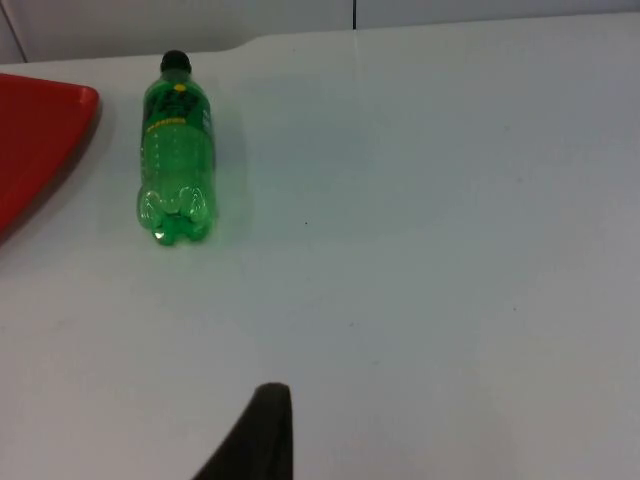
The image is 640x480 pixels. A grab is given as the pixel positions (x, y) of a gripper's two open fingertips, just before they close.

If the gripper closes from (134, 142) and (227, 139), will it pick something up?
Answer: Yes

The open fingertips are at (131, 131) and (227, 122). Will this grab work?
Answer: Yes

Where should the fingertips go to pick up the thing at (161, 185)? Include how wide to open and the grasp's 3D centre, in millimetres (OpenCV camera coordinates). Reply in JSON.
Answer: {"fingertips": [[135, 136], [223, 127]], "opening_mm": 81, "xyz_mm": [-129, -117, 568]}

